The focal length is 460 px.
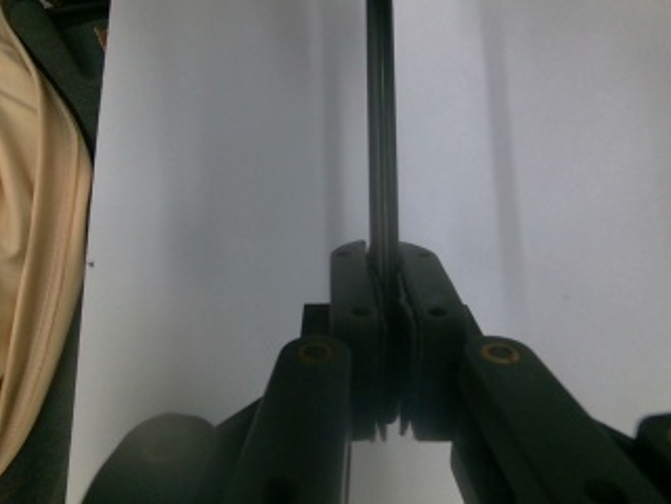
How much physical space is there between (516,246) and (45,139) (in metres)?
0.224

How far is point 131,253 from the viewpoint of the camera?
0.553 ft

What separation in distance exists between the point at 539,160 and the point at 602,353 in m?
0.067

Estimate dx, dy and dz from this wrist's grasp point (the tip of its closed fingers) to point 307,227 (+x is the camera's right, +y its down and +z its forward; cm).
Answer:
(-2.0, -1.7, 5.0)

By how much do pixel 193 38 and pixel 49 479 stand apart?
208mm

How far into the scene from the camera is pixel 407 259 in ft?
0.318

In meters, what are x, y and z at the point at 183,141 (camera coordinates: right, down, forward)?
(-0.057, -0.041, 0.171)

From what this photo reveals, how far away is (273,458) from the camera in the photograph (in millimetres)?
52

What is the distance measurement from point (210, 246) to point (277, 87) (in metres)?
0.064

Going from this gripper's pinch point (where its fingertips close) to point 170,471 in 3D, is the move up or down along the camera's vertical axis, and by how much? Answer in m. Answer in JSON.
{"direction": "down", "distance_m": 0.017}

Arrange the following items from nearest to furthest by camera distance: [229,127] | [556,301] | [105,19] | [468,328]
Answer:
[468,328] → [556,301] → [229,127] → [105,19]

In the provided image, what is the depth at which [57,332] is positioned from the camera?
0.701ft

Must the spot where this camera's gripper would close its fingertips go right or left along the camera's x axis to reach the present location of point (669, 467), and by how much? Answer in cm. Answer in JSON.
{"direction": "right", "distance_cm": 2.9}

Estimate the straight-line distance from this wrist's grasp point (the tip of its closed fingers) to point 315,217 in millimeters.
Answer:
56

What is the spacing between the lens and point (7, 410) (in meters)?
0.200

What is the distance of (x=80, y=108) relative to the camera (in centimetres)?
24.7

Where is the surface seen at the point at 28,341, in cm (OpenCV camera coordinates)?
(-13.9, 4.0, 20.5)

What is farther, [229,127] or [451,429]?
[229,127]

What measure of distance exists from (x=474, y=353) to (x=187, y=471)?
0.044 m

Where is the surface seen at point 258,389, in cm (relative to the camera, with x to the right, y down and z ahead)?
(-2.7, 4.8, 15.8)

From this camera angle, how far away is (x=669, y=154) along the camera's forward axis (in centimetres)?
15.0

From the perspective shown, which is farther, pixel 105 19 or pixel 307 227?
pixel 105 19

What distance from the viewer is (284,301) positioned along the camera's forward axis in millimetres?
160

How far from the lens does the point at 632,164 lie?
0.151 m

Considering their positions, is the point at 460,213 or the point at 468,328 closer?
the point at 468,328

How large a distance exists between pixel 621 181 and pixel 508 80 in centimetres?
5.1

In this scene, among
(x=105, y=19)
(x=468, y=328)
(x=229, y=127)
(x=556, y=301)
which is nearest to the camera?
(x=468, y=328)
